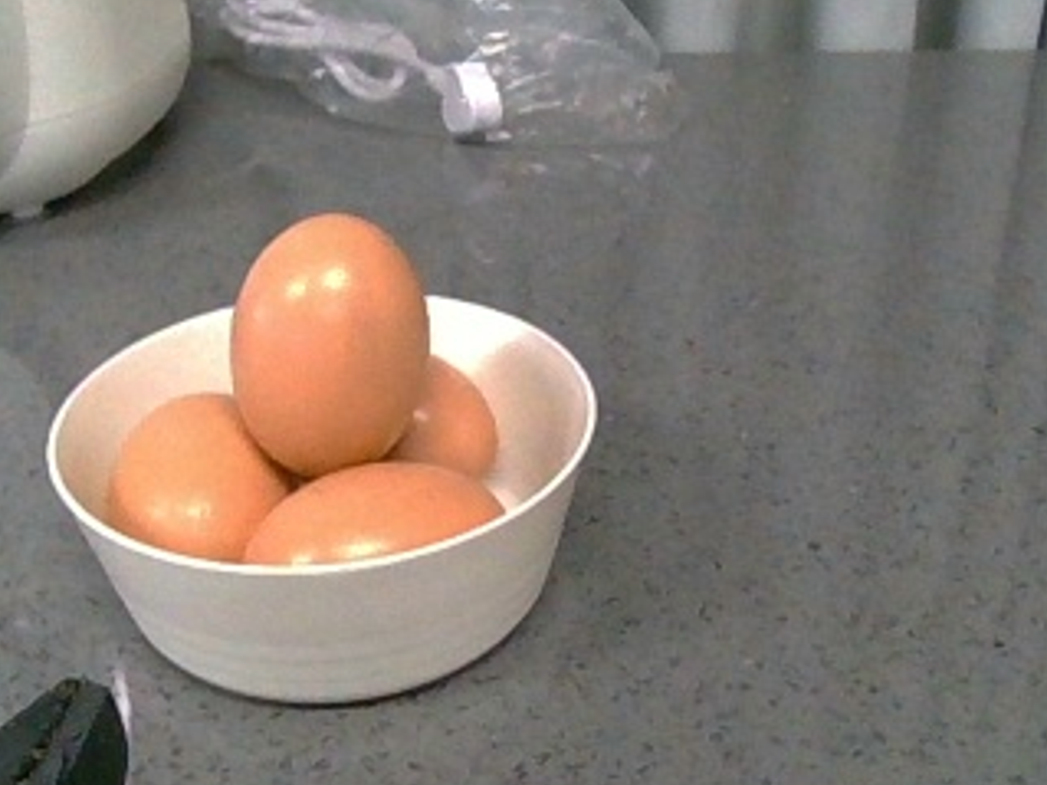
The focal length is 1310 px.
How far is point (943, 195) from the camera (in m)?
0.52
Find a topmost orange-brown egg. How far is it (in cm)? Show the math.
Position in the image: (329, 323)
Edges: (329, 215), (329, 471)
Size in pixels = 471 - 215 = 256 px
True size: about 5.3 cm
Distance = focal length * true size / size in pixels = 1310 * 5.3 / 256 = 27.1 cm
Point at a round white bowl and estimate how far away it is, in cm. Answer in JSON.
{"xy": [365, 628], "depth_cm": 25.0}
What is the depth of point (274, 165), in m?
0.56
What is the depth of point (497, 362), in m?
0.32
